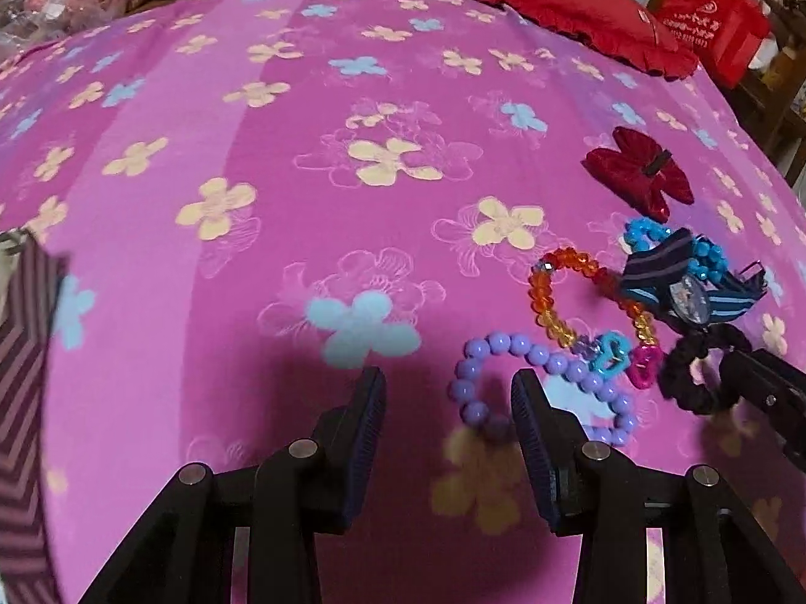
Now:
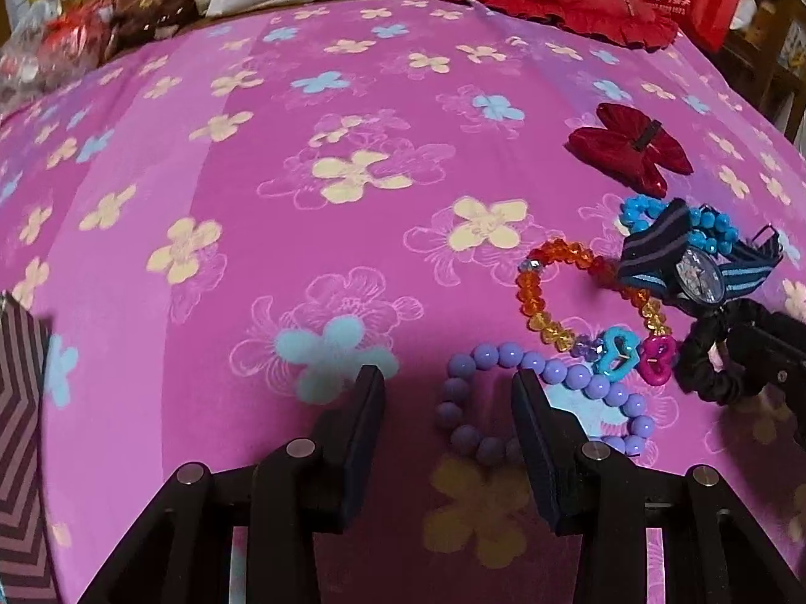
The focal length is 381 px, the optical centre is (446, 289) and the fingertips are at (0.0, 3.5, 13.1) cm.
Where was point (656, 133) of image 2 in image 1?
[666, 162]
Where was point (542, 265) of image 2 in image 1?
[553, 269]
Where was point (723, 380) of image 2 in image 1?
[699, 392]
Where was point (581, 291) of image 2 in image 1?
[584, 297]
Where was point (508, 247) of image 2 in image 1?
[524, 248]
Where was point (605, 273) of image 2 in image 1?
[607, 284]
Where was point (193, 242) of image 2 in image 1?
[227, 202]
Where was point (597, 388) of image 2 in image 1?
[592, 383]
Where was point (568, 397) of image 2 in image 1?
[566, 388]
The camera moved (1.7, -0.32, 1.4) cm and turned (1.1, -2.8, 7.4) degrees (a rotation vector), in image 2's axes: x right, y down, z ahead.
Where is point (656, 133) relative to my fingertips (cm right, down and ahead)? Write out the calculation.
Match in image 1: (666, 162)
Lens distortion: significant, but it mostly cancels in the depth
Corrected for the turn = (666, 162) rotated by (-1.1, 2.8, -7.4) degrees = (671, 138)
Shift in x = 671 - 656 = 15 px
Pixels from centre = 671 - 446 = 225 px
Depth = (focal length · move right - pixels from centre · move ahead) / shift = (381 · 1.7 - 225 · 1.4) / 15 = (647.7 - 315) / 15 = 332.7 / 15 = 22.2 cm
Right of the camera ≈ 14.8 cm
Down from the camera ≈ -11.0 cm
Offset = (right, down, depth) - fingertips = (14.8, -11.0, 22.2) - (0.0, 3.5, 13.1) = (14.8, -14.5, 9.1) cm
Between the fingers? no
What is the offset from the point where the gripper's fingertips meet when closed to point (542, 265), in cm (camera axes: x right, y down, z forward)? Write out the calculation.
Match in image 1: (553, 269)
Lens distortion: small
Corrected for the turn = (553, 269) rotated by (-1.1, 2.8, -7.4) degrees = (570, 261)
Shift in x = 570 - 542 = 28 px
Pixels from centre = 570 - 446 = 124 px
Depth = (focal length · move right - pixels from centre · move ahead) / shift = (381 · 1.7 - 124 · 1.4) / 28 = (647.7 - 173.6) / 28 = 474.1 / 28 = 16.9 cm
Right of the camera = (x - centre x) · depth / focal length = (542 - 446) · 16.9 / 381 = 4.3 cm
Down from the camera = (y - centre y) · depth / focal length = (265 - 289) · 16.9 / 381 = -1.1 cm
Offset = (right, down, depth) - fingertips = (4.3, -1.1, 16.9) - (0.0, 3.5, 13.1) = (4.3, -4.6, 3.8) cm
Between the fingers? no
